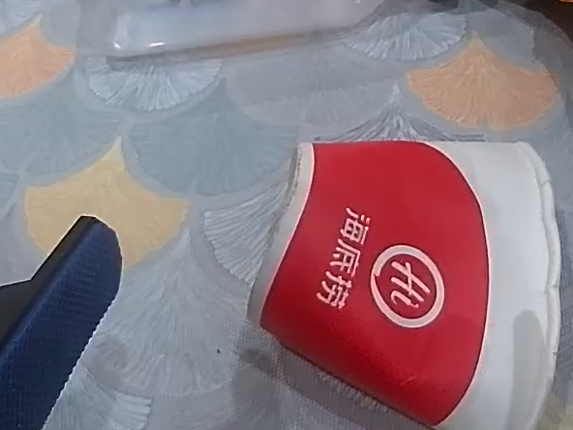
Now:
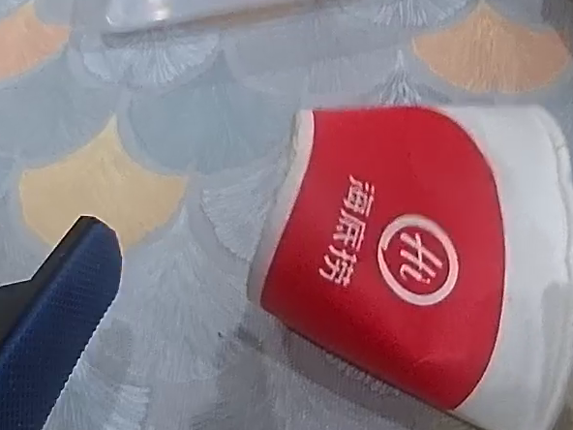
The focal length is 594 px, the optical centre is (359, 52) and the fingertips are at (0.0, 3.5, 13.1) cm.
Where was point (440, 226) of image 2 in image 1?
[429, 255]
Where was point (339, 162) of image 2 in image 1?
[336, 193]
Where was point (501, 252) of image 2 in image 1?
[485, 280]
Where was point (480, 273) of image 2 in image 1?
[465, 300]
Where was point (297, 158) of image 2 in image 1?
[298, 188]
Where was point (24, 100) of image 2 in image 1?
[29, 118]
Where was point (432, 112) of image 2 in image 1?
[424, 146]
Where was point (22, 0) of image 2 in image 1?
[28, 19]
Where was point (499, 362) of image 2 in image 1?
[481, 383]
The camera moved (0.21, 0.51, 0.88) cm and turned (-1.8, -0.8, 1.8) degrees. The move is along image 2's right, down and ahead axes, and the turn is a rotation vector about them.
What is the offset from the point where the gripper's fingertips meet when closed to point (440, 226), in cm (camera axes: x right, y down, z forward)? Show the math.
Same point in image 1: (429, 255)
Lens distortion: small
Corrected for the turn = (429, 255) rotated by (1.8, 0.8, -1.8) degrees = (443, 232)
Disparity in y = 232 - 226 = 6 px, too small to triangulate
Depth by eye ~ 12.8 cm
Right of the camera ~ 1.8 cm
Down from the camera ~ 3.9 cm
From the fingertips = (right, down, depth) - fingertips = (1.8, 3.9, 12.8) - (0.0, 3.5, 13.1) = (1.8, 0.4, -0.3) cm
Would the fingertips close on that exact spot? yes
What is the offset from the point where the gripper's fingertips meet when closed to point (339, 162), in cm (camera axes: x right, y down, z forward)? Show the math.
Same point in image 1: (336, 193)
Lens distortion: too large to triangulate
Depth by eye ~ 12.5 cm
Right of the camera = (x - centre x) * depth / focal length = (339 - 359) * 12.5 / 594 = -0.4 cm
Down from the camera = (y - centre y) * depth / focal length = (162 - 52) * 12.5 / 594 = 2.3 cm
From the fingertips = (right, down, depth) - fingertips = (-0.4, 2.3, 12.5) - (0.0, 3.5, 13.1) = (-0.4, -1.2, -0.6) cm
Would the fingertips close on that exact spot? maybe
